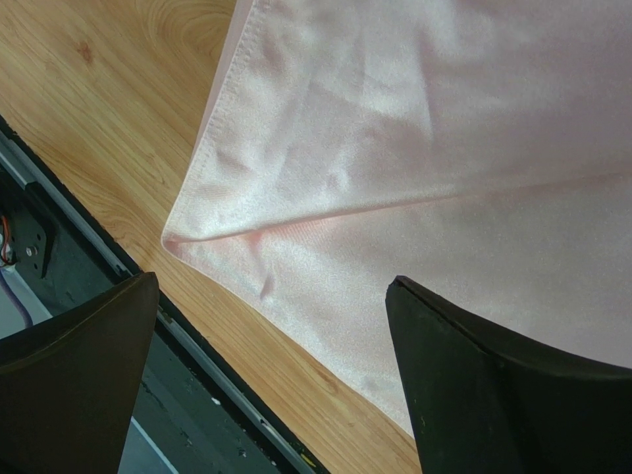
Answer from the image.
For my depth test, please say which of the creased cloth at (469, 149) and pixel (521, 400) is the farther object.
the creased cloth at (469, 149)
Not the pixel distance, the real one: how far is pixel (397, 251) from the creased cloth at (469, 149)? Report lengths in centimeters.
about 5.4 cm
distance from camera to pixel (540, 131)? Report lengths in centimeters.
about 15.5 cm
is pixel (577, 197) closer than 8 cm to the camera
no
